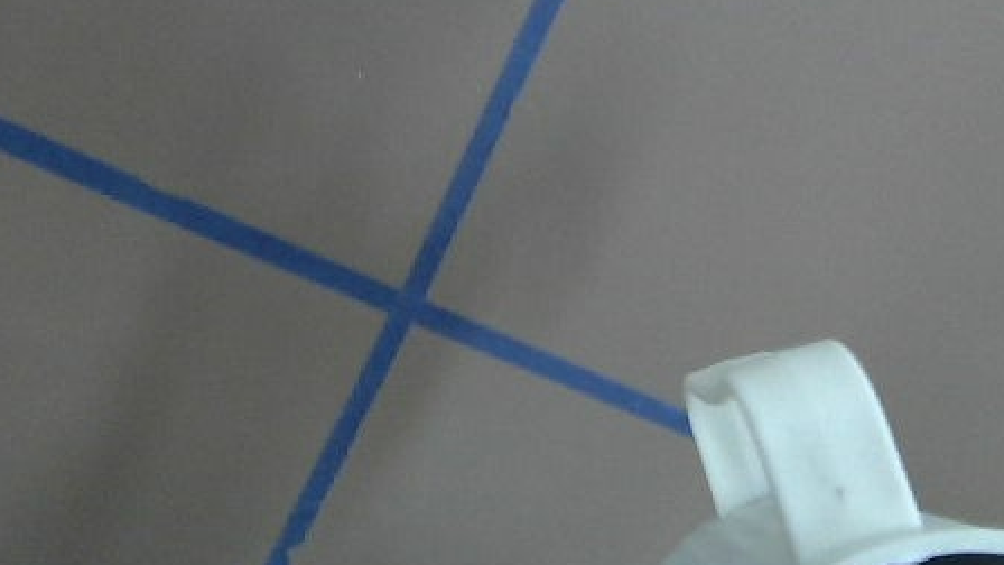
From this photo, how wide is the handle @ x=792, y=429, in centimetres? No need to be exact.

3 cm.

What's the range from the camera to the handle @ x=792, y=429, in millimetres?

166 mm.

